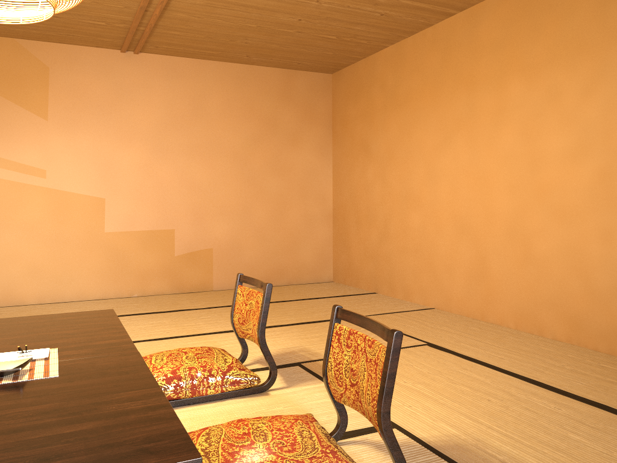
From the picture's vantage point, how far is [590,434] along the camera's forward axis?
84.6 inches

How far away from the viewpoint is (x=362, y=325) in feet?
6.14

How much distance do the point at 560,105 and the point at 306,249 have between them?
344 centimetres

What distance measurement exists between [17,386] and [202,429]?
616mm

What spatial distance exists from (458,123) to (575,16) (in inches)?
47.4

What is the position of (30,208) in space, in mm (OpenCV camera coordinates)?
(-2653, -317, 5096)

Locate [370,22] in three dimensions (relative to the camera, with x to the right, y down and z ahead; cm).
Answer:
(54, -189, 459)

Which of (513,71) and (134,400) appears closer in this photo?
(134,400)

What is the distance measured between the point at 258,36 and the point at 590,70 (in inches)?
113

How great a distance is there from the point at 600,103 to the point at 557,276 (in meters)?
1.14

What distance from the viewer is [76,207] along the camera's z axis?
5.27 m

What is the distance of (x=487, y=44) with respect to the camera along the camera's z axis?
4117 mm

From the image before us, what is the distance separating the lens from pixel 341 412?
6.77 ft

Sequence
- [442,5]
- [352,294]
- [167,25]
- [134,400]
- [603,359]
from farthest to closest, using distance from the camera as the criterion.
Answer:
[352,294] → [167,25] → [442,5] → [603,359] → [134,400]

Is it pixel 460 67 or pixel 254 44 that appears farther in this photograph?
pixel 254 44

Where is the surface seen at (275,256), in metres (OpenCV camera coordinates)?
(-0.39, 0.17, 6.21)

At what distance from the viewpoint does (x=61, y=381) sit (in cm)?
175

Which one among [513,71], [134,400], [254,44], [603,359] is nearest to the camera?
[134,400]

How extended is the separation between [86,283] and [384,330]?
174 inches

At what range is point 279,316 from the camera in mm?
4516

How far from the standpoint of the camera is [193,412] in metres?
2.41

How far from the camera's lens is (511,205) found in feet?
13.0

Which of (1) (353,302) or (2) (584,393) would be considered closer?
(2) (584,393)
